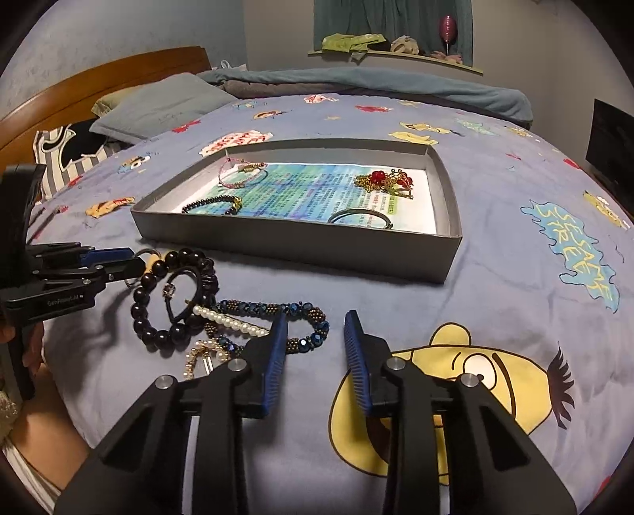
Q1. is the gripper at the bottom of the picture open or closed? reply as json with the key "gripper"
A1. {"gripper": "open"}

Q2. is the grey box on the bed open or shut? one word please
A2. open

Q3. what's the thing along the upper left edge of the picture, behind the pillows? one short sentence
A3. it's a wooden headboard.

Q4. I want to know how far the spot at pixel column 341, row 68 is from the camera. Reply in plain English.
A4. Close to 37.0 inches.

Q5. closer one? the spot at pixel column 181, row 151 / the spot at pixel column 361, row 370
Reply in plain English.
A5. The nearer one is the spot at pixel column 361, row 370.

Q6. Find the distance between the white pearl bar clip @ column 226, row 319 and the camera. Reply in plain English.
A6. It's roughly 5.2 inches from the lens.

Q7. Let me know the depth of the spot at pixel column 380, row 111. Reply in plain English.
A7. About 24.7 inches.

